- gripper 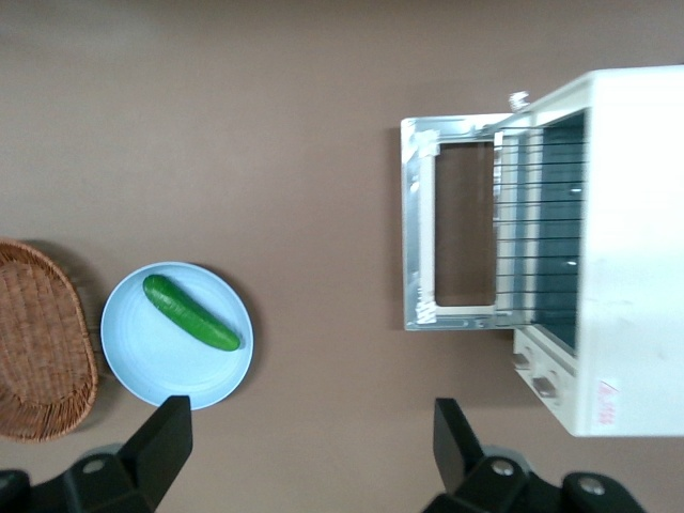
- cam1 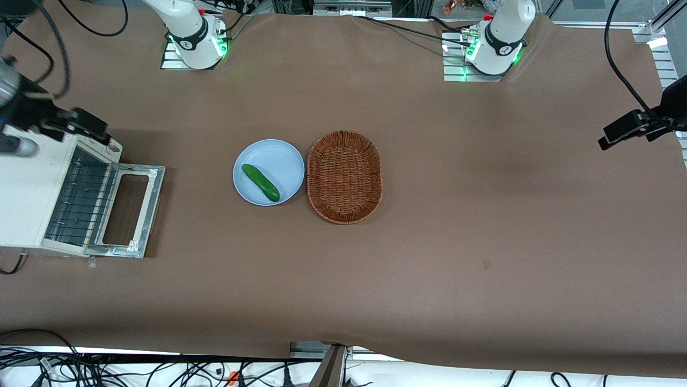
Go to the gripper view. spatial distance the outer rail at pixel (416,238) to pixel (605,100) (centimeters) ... 27.4
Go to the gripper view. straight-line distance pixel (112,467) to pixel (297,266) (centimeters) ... 51.4
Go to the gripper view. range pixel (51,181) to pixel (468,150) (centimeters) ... 60.4
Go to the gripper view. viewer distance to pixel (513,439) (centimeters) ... 63.8
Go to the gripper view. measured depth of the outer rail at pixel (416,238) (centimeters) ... 57.3
